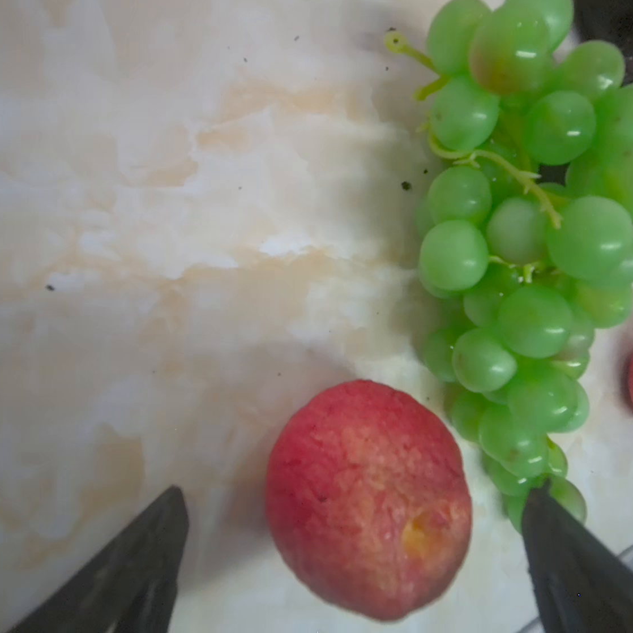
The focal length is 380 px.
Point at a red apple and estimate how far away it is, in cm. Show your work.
Position in the image: (368, 500)
Opposite edges: (269, 457), (469, 541)
Span in pixels = √((469 − 269)² + (541 − 457)²) = 217 px
Actual span ≈ 5.4 cm
Distance from the camera = focal length × actual span ÷ span in pixels = 380 × 5.4 ÷ 217 = 9.5 cm
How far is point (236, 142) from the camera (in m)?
0.116
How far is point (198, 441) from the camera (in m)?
0.111
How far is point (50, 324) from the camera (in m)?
0.095
